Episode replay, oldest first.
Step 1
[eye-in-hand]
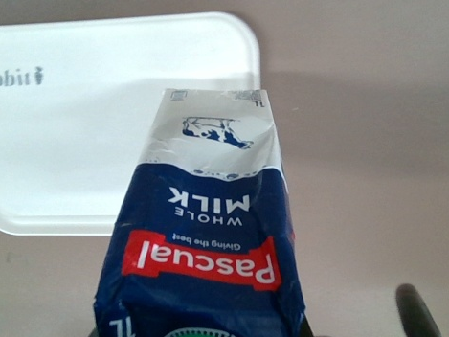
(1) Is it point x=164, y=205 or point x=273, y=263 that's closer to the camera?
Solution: I'd say point x=273, y=263.
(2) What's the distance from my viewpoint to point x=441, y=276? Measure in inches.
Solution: Close to 16.4 in.
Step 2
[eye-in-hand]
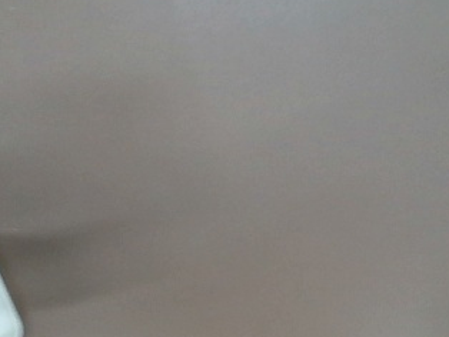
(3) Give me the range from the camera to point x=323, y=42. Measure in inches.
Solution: It's about 22.0 in away.
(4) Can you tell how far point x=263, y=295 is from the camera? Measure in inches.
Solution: Roughly 24.5 in.
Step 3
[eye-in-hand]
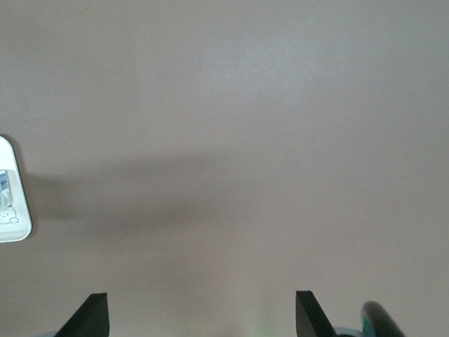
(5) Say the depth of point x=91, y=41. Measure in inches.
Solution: Maybe 23.0 in.
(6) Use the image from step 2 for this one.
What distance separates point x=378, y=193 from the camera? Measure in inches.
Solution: Around 23.9 in.
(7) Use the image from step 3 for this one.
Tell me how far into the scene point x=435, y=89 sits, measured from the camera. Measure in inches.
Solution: Close to 23.8 in.
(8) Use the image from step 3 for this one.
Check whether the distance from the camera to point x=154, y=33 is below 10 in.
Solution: no
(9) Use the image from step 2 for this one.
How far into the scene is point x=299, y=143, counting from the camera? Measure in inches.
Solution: Roughly 22.9 in.
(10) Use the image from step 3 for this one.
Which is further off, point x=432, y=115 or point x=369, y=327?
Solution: Point x=432, y=115, I'd say.
